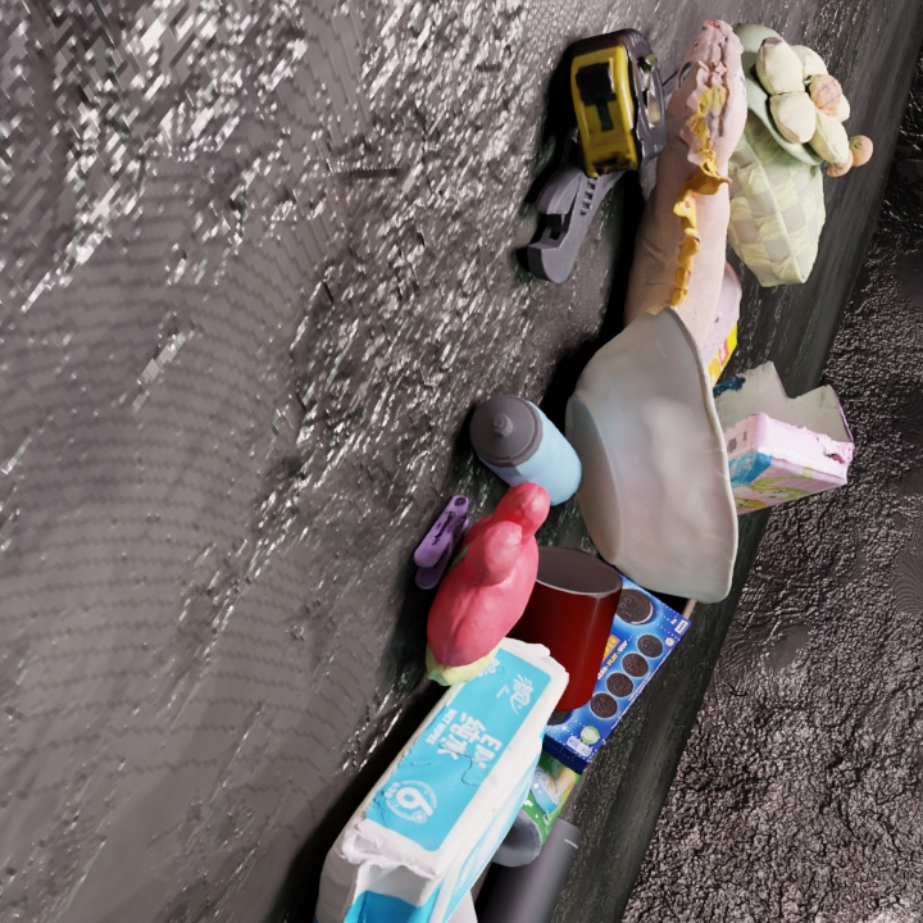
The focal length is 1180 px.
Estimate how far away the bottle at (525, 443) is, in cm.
63.4
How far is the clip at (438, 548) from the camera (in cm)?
59.1
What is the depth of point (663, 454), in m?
0.711
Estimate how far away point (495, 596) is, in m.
0.590
